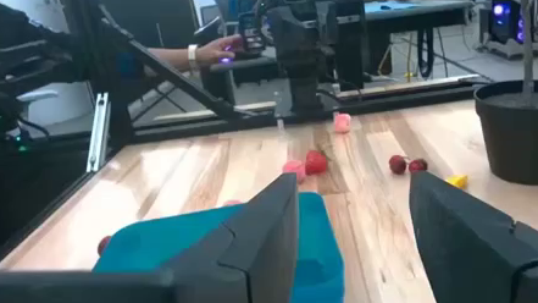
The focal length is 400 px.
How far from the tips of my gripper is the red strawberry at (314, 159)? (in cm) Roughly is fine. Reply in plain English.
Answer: The gap from the gripper tips to the red strawberry at (314, 159) is around 44 centimetres.
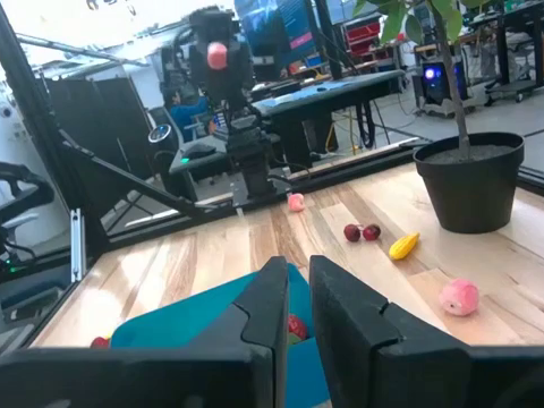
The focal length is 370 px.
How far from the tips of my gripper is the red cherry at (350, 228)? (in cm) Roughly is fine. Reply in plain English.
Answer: The gap from the gripper tips to the red cherry at (350, 228) is around 42 centimetres.
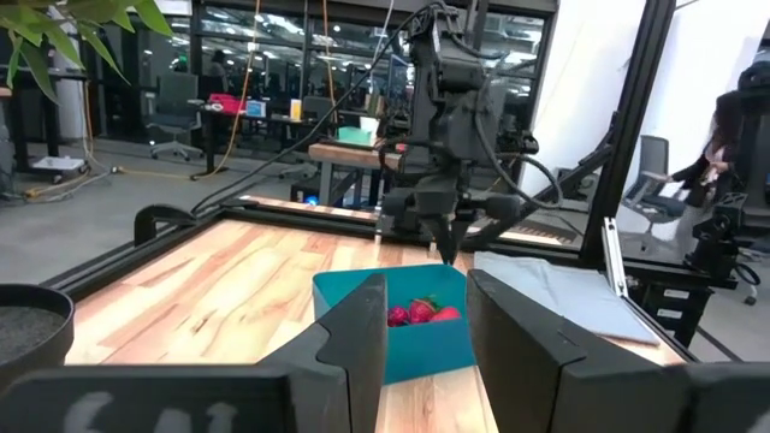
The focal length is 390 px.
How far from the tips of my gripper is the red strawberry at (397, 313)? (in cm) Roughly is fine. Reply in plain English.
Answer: The gap from the gripper tips to the red strawberry at (397, 313) is around 37 centimetres.
